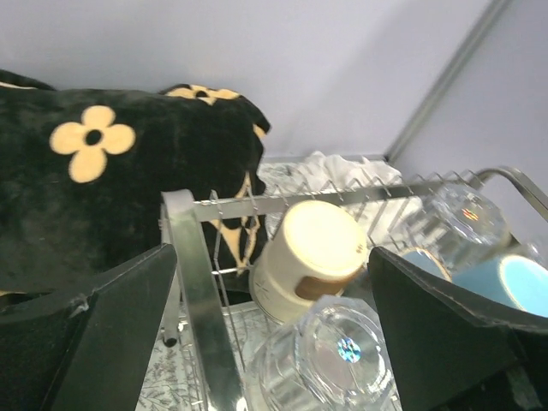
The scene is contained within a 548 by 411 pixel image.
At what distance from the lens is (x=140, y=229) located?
45.8cm

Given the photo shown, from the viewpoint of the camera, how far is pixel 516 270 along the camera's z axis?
0.24m

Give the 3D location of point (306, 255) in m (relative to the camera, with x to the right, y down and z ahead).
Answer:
(0.020, 0.030, 0.222)

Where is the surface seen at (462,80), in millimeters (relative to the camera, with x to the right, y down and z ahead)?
(485, -340, 857)

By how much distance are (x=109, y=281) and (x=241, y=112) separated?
22.53 inches

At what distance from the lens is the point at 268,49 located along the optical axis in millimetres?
681

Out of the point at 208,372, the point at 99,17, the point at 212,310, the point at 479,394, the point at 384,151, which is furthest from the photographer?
the point at 384,151

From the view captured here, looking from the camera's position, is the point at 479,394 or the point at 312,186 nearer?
the point at 479,394

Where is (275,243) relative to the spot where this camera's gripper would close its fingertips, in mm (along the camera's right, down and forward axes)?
(3, 6, 96)

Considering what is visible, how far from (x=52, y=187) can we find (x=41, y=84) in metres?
0.27

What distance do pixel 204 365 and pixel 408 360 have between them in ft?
0.36

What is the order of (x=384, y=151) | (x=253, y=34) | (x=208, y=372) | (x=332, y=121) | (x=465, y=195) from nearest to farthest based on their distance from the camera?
1. (x=208, y=372)
2. (x=465, y=195)
3. (x=253, y=34)
4. (x=332, y=121)
5. (x=384, y=151)

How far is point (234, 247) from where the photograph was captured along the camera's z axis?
1.724 feet

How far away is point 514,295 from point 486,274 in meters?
0.02

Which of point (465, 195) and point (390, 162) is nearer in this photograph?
point (465, 195)

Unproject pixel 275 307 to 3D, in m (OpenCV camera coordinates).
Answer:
(-0.001, 0.077, 0.264)

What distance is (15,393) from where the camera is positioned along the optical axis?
0.06m

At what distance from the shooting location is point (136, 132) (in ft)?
1.56

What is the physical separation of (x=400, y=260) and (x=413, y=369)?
0.04m

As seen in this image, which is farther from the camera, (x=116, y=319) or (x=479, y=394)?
(x=116, y=319)

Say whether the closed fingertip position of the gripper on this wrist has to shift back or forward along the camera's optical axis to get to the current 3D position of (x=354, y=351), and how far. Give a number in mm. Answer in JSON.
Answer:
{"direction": "forward", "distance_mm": 37}

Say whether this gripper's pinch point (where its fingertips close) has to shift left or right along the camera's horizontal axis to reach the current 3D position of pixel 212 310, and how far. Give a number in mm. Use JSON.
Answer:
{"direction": "left", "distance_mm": 32}

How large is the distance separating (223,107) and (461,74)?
0.65 metres

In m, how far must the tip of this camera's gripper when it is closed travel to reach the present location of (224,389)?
0.08

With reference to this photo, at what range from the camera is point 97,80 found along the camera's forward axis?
0.62 m

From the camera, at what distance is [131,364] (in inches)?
4.15

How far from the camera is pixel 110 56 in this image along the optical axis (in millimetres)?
595
